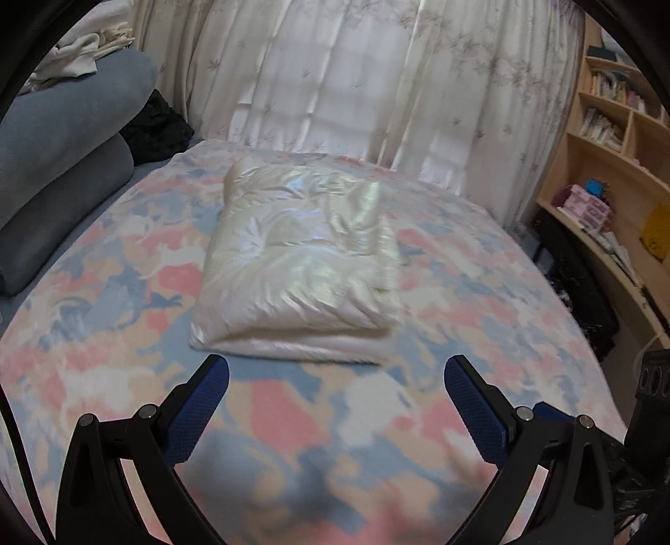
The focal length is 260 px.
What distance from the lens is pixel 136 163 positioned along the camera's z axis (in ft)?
2.099

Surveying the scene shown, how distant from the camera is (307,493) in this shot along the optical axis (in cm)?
19.1

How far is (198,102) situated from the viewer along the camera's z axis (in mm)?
824

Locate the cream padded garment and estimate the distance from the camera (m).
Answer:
(293, 268), 0.286 m

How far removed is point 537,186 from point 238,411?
5.366ft

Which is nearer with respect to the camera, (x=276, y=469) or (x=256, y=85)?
(x=276, y=469)

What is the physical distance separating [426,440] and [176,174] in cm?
84.2

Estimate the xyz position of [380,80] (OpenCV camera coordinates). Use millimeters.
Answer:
(211, -918, 884)

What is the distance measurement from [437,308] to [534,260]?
3.459 ft

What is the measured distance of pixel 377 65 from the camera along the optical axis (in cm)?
82.9

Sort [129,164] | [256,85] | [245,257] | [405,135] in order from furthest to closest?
1. [405,135]
2. [256,85]
3. [129,164]
4. [245,257]

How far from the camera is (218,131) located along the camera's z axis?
1010mm

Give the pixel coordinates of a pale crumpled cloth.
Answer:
(79, 54)

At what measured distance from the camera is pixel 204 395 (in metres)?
0.087

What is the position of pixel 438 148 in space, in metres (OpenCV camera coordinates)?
(0.540, -0.702, 1.122)

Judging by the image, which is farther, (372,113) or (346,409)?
(372,113)

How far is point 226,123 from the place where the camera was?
39.54 inches

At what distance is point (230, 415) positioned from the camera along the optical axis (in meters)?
0.237

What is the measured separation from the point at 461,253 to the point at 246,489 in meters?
0.732
